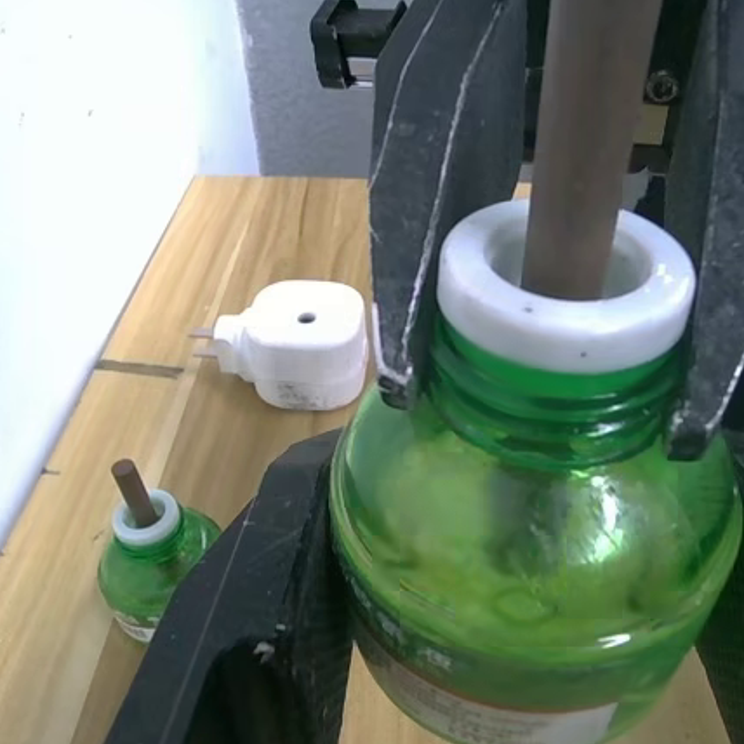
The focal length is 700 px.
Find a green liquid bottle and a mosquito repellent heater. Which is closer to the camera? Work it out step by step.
Green liquid bottle: at (534, 571), depth ≈ 6.0 cm
Mosquito repellent heater: at (298, 341), depth ≈ 31.5 cm
Comparison: 6.0 < 31.5
Closer to the camera: green liquid bottle
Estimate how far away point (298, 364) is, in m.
0.323
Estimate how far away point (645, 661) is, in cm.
6.3
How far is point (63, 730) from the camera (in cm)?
24.3
